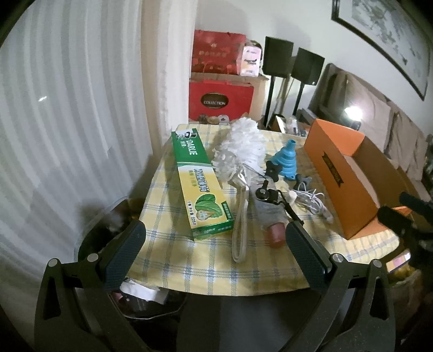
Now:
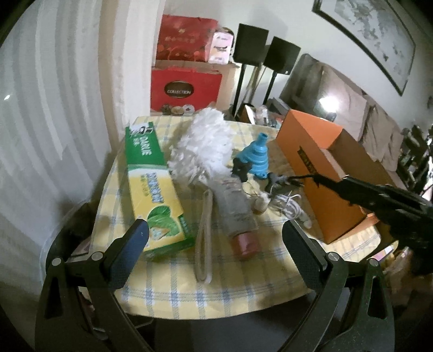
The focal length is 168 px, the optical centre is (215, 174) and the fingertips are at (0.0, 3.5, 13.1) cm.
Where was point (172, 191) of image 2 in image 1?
[216, 183]
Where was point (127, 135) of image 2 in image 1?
[175, 138]
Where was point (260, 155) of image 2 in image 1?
[289, 158]
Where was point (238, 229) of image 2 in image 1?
[270, 220]
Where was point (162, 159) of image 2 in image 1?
[207, 158]
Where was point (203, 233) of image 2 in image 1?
[240, 221]
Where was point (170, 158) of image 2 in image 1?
[214, 158]
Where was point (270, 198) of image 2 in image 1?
[297, 196]
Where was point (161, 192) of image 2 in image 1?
[207, 183]
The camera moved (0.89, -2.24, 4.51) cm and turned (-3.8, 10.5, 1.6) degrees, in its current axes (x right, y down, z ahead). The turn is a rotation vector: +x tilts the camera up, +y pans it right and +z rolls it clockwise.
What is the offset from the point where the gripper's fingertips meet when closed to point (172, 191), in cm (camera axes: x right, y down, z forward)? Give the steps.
Same point in image 1: (216, 183)
Lens distortion: small
With the camera's turn undone = (216, 183) rotated by (3.8, -10.5, -1.6) degrees = (185, 172)
Disparity in y = 172 - 191 = -19 px
Pixels from centre = 172 - 174 = -2 px
Depth = (focal length × move down - pixels from centre × move ahead) / disparity = (168 × (-2.24) - (-2) × 4.51) / (-19) = (-376.32 - (-9.02)) / (-19) = -367.3 / (-19) = 19.3 cm
Right of the camera = (x - centre x) × depth / focal length = (172 - 215) × 19.3 / 168 = -4.9 cm
Down from the camera = (y - centre y) × depth / focal length = (191 - 174) × 19.3 / 168 = 2.0 cm
From the fingertips = (right, down, depth) - fingertips = (-4.9, 2.0, 19.3) - (0.0, 3.5, 13.1) = (-4.9, -1.5, 6.2) cm
Between the fingers? no
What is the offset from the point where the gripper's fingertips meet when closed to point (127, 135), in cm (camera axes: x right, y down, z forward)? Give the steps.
Same point in image 1: (175, 138)
Lens distortion: too large to triangulate
Estimated depth ≈ 25.4 cm
Right of the camera ≈ -14.9 cm
Down from the camera ≈ -6.7 cm
From the fingertips = (right, down, depth) - fingertips = (-14.9, -6.7, 25.4) - (0.0, 3.5, 13.1) = (-14.9, -10.2, 12.3) cm
Between the fingers? no
